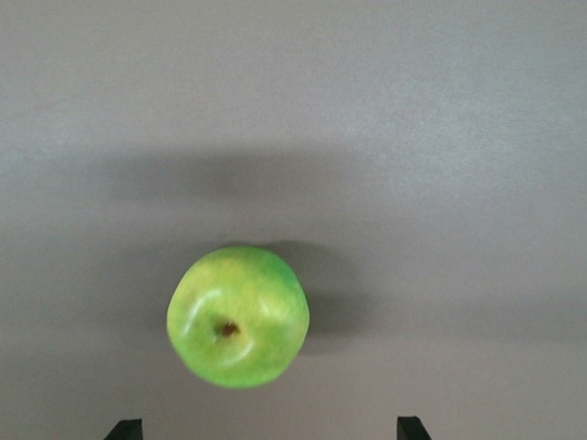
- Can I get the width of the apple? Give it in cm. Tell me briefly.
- 7.6 centimeters
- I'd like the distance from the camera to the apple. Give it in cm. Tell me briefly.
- 22.8 centimeters or so.
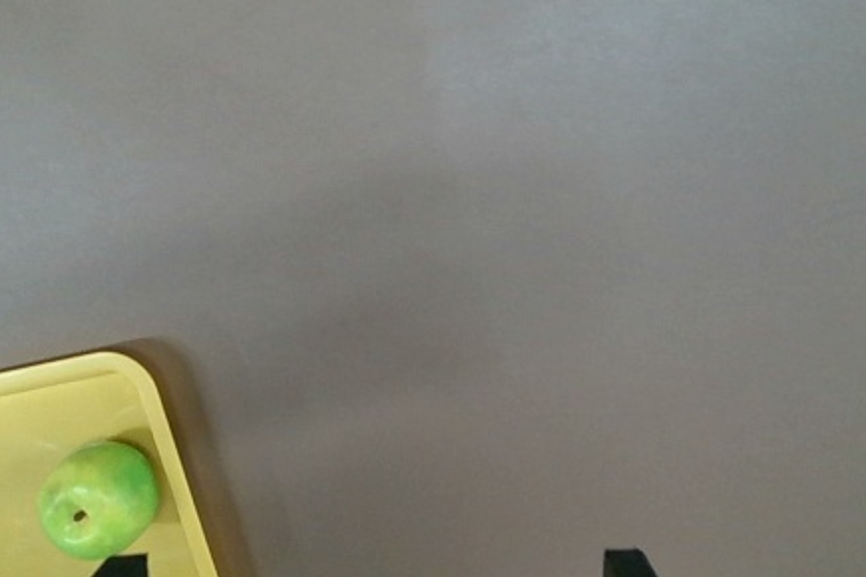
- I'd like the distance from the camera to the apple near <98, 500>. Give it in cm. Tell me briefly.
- 54.6 centimeters or so.
